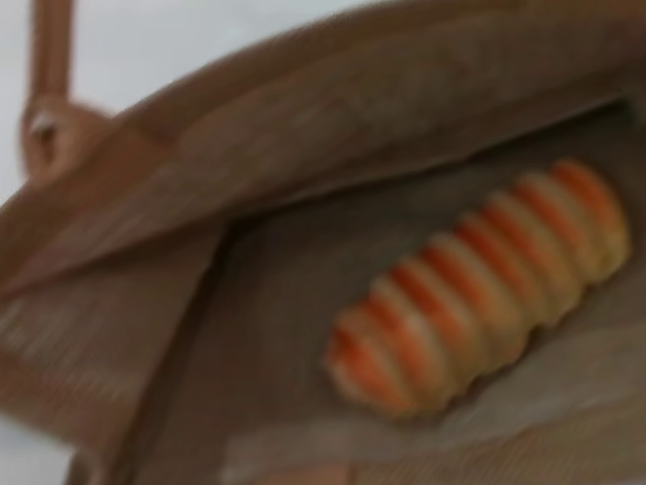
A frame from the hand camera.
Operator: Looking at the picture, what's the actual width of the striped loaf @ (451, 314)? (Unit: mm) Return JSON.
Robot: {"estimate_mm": 61}
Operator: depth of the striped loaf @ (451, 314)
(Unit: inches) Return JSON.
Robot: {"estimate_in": 12.2}
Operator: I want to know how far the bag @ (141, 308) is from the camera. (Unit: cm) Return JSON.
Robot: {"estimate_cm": 31.0}
